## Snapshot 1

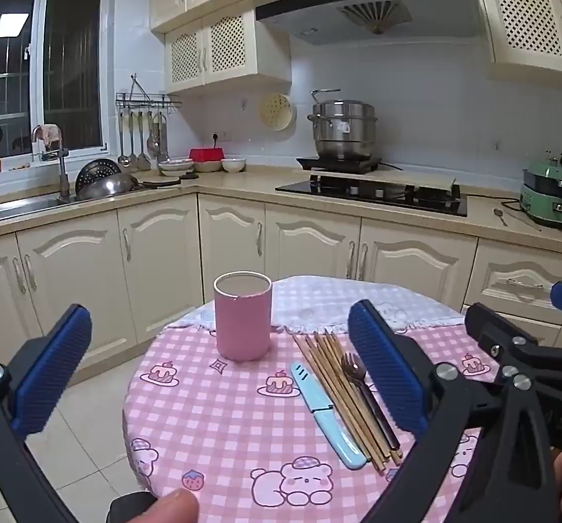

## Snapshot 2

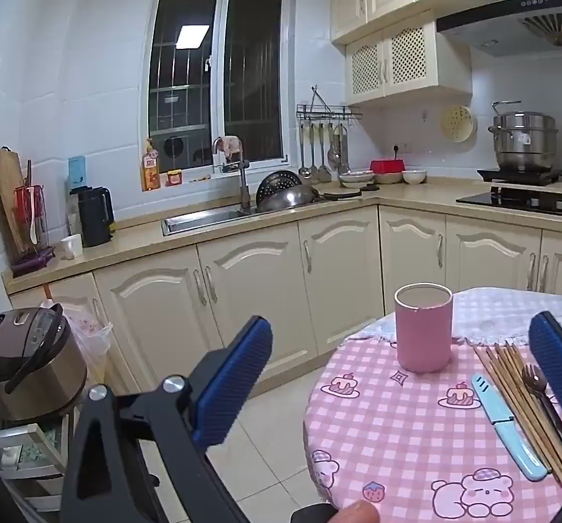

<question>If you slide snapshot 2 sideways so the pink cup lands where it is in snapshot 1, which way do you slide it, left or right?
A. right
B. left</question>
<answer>B</answer>
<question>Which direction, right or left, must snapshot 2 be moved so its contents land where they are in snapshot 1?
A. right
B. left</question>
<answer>B</answer>
